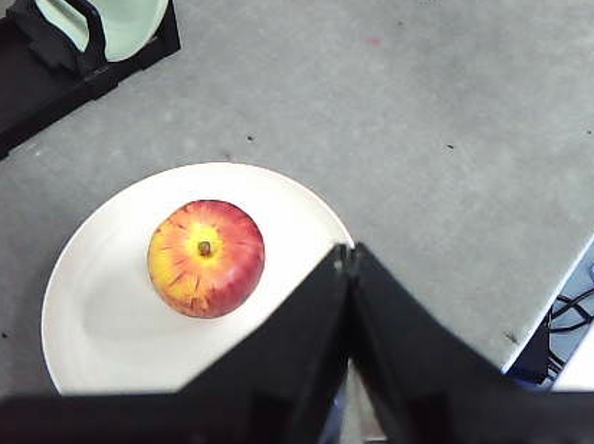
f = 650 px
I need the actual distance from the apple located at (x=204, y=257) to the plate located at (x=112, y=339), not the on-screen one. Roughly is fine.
8 cm.
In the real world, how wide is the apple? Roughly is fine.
8 cm.
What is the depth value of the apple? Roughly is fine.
42 cm.
